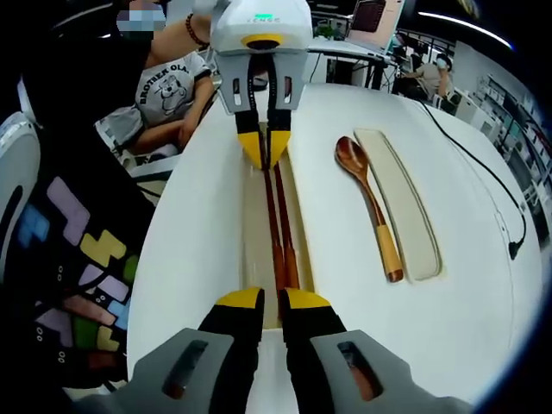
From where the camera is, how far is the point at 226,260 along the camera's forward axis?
15.1 centimetres

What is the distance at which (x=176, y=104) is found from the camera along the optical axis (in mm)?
467

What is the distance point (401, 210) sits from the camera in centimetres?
16.9

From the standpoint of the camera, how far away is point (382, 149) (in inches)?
9.02

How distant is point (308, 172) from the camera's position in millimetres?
207

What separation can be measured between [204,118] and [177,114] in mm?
283

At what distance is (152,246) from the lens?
16.1cm

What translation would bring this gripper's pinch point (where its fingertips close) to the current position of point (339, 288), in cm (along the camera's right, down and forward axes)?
(4.2, 1.2, 0.3)

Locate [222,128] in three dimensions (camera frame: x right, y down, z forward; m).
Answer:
(-0.086, -0.130, 0.278)

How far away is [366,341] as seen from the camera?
0.047 meters

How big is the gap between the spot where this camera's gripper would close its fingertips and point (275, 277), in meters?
0.015

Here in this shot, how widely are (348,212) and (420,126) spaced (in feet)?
1.123

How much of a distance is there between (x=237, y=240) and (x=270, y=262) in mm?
37

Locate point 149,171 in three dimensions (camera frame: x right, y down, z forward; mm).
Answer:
(-301, -85, 360)

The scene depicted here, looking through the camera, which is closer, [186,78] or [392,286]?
[392,286]

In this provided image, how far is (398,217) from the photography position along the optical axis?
0.163 m

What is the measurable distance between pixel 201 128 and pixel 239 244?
242 millimetres

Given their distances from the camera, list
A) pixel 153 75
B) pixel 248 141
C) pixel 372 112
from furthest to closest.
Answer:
pixel 153 75, pixel 372 112, pixel 248 141

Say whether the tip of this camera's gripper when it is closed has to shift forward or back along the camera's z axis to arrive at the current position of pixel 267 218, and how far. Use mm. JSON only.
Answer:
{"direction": "forward", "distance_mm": 45}

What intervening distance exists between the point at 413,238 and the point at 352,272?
0.084 metres

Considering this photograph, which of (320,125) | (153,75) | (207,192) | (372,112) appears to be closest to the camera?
(207,192)

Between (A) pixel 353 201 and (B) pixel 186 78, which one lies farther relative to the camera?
(B) pixel 186 78

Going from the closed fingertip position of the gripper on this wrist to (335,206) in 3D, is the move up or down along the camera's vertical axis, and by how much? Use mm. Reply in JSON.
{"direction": "up", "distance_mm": 55}

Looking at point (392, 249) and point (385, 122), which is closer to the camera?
point (392, 249)

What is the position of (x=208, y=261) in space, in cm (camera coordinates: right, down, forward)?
(-5.9, 5.0, 15.1)

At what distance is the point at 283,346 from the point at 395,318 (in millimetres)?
97

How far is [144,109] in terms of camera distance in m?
0.391
